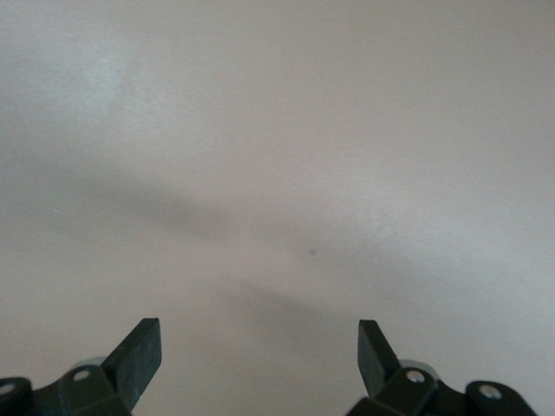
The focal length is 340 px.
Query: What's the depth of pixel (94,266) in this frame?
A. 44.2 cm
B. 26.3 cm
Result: B. 26.3 cm
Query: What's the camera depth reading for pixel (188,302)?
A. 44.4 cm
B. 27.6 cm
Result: B. 27.6 cm
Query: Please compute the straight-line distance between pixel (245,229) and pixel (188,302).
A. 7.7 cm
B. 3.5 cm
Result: A. 7.7 cm
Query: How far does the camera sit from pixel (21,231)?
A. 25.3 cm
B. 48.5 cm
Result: A. 25.3 cm
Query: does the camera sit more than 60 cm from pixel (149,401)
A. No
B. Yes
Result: A. No
